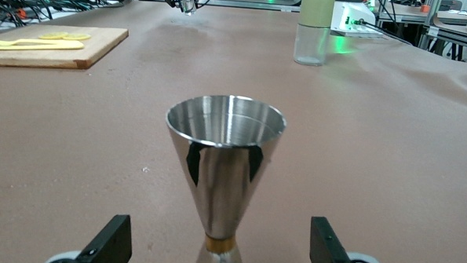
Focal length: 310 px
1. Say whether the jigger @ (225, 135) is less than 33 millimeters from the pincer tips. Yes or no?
no
